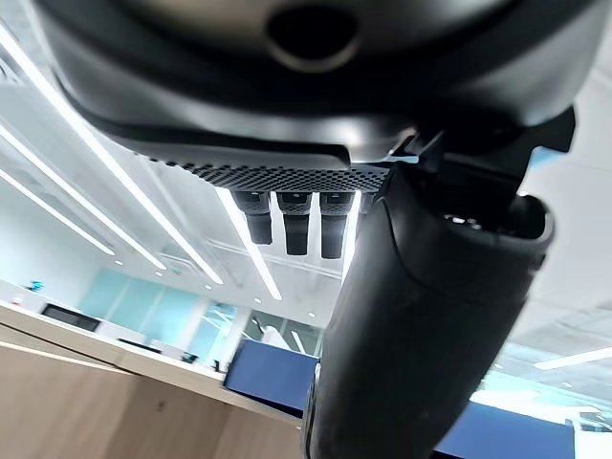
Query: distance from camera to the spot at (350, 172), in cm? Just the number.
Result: 8.2
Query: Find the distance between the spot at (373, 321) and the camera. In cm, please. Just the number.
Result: 5.6
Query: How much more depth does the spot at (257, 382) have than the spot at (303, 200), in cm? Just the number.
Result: 7.8
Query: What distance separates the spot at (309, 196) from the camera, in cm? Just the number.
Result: 14.0
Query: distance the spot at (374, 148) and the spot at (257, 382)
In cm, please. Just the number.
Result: 21.1
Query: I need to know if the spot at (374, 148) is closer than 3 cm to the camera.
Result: no
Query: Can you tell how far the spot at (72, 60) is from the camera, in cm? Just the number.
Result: 4.2
